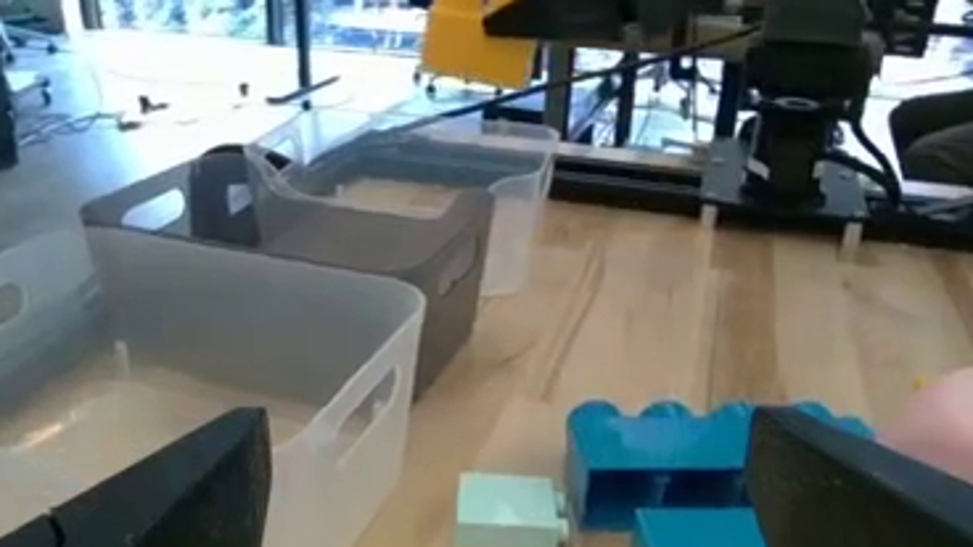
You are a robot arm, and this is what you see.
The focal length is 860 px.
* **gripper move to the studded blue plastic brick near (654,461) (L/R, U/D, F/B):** 7 cm to the right, 12 cm down and 20 cm forward
